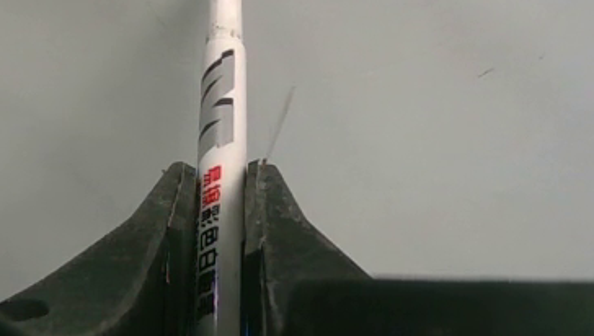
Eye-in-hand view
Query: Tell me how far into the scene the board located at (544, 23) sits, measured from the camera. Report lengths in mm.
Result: ~201 millimeters
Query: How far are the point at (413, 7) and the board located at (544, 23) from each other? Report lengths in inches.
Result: ~1.5 inches
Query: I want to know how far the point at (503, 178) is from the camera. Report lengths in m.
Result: ~0.248 meters
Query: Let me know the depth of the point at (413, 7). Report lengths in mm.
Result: ~193 millimeters
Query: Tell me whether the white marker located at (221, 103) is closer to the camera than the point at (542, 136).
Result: yes
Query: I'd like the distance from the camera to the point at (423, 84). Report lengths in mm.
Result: ~214 millimeters
